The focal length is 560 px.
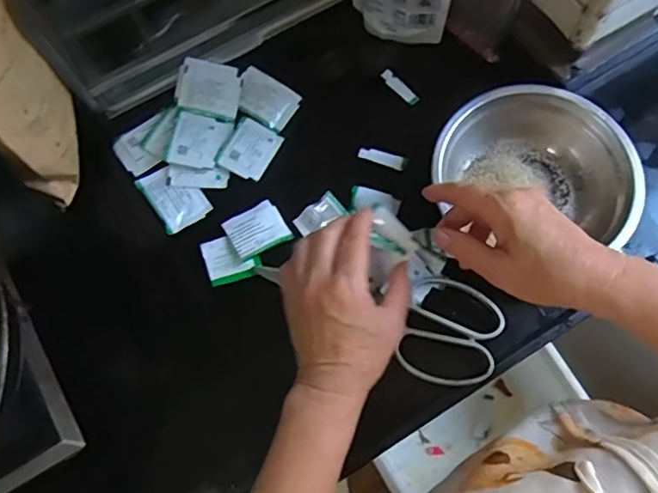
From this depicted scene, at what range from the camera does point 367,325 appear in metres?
0.397

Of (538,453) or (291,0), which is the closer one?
(538,453)

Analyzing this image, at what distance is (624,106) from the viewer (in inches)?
22.57

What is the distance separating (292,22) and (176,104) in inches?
5.96

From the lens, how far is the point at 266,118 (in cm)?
58.3

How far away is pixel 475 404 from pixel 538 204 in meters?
0.356

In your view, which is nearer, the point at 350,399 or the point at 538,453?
the point at 538,453

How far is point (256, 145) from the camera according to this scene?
0.571m

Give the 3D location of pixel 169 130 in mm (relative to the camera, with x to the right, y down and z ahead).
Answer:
(-161, -116, 569)

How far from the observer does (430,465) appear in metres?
0.635

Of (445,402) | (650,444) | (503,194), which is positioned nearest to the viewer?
(650,444)

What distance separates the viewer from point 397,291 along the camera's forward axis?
1.423 ft

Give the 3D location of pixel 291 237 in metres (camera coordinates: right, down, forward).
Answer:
(-0.036, -0.009, 0.542)

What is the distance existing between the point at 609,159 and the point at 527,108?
8.7cm

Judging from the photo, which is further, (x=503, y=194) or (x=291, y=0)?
(x=291, y=0)

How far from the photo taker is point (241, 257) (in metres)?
0.531

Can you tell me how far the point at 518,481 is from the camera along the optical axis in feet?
0.933

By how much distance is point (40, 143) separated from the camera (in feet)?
1.617

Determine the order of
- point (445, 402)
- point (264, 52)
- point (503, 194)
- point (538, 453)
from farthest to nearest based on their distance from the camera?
point (264, 52) → point (445, 402) → point (503, 194) → point (538, 453)

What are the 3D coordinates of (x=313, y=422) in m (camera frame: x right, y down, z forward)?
(-0.010, 0.120, 0.384)

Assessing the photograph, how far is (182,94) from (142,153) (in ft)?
0.240

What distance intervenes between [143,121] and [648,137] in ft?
1.697

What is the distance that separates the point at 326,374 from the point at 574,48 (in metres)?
0.389
